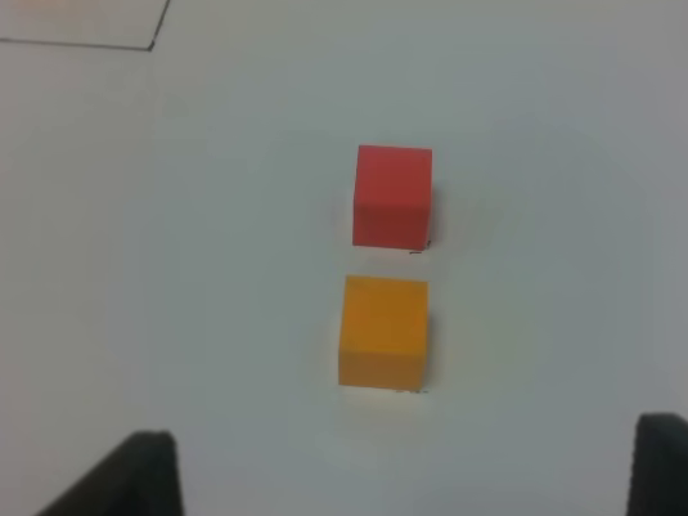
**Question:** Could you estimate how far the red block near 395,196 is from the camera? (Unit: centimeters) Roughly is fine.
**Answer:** Roughly 41 cm from the viewpoint.

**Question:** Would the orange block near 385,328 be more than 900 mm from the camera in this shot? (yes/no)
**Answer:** No

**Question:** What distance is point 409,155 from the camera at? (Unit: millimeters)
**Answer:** That's 426 mm.

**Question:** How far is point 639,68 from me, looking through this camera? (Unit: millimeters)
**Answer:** Approximately 527 mm.

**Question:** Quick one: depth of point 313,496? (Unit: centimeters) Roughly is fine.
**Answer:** 36 cm from the camera.

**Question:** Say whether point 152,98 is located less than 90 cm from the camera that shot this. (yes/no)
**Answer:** Yes

